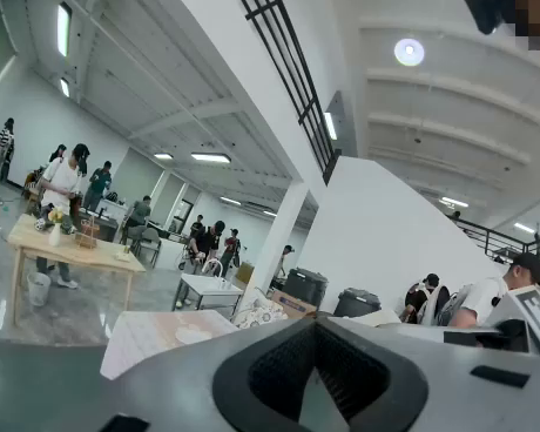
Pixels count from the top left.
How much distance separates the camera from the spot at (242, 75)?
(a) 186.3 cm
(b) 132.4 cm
b

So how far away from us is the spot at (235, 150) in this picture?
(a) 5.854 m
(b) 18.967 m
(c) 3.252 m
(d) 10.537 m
c

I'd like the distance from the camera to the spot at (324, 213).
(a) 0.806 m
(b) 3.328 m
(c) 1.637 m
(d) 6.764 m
b

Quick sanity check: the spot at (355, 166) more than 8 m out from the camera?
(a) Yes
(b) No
b

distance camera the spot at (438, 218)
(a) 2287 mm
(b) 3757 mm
a

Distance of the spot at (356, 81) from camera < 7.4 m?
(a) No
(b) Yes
b

